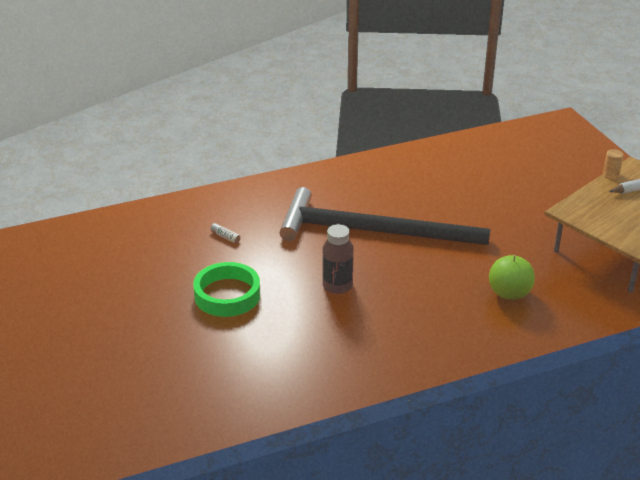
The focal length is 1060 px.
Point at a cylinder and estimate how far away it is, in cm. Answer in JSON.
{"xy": [613, 164], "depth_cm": 159.0}
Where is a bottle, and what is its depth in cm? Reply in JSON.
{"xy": [338, 260], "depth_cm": 147.1}
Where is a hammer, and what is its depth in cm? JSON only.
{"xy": [374, 223], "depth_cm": 161.1}
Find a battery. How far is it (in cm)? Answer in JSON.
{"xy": [225, 233], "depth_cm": 160.4}
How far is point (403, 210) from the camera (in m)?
1.67
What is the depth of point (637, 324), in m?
1.45
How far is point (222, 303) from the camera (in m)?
1.45
